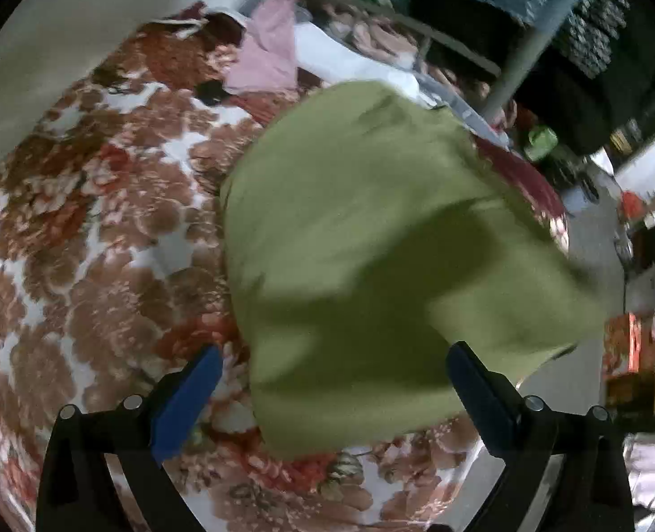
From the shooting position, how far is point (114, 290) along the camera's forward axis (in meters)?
0.342

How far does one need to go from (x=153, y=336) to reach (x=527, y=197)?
27.12 inches

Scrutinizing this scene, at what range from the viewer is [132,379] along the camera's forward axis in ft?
0.978

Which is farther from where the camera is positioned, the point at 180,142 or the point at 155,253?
the point at 180,142

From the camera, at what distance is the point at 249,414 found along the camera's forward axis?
308 millimetres

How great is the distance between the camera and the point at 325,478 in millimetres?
283

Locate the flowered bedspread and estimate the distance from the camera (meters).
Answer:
(105, 224), 0.378 meters

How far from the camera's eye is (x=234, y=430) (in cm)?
29.6

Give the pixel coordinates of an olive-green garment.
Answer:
[356,252]

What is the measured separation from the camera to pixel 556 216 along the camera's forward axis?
1.356ft

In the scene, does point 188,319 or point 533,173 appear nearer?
point 188,319

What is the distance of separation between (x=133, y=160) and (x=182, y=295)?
0.333m

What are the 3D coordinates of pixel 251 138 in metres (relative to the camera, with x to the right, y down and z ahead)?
(-0.153, -0.255, 0.492)

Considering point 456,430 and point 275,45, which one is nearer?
point 456,430

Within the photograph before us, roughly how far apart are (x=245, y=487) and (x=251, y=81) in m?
0.782

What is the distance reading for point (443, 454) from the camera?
12.06 inches

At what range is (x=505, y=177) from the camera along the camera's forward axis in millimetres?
436

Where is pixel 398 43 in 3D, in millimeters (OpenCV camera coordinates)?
(172, -552, 495)

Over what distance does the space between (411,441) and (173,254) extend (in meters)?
0.449
